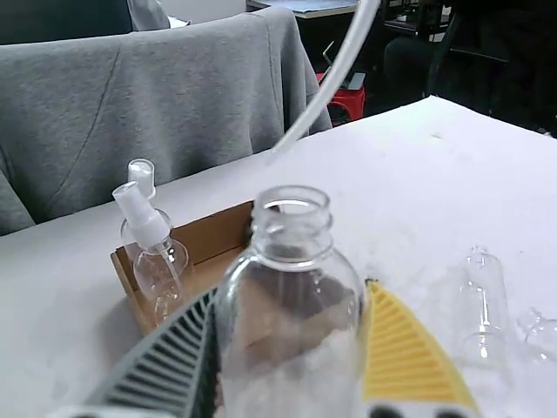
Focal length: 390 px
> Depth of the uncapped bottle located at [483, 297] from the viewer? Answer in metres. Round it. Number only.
0.36
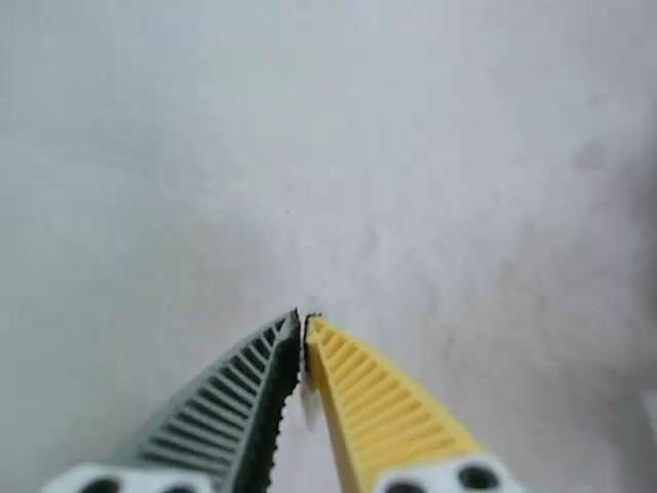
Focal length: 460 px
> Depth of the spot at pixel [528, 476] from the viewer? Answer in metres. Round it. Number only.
0.19
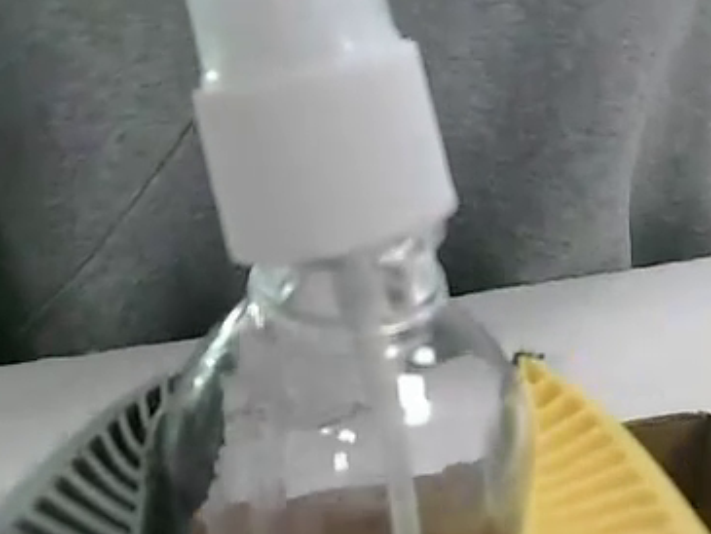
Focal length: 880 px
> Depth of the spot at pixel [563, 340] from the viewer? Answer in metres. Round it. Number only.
0.41
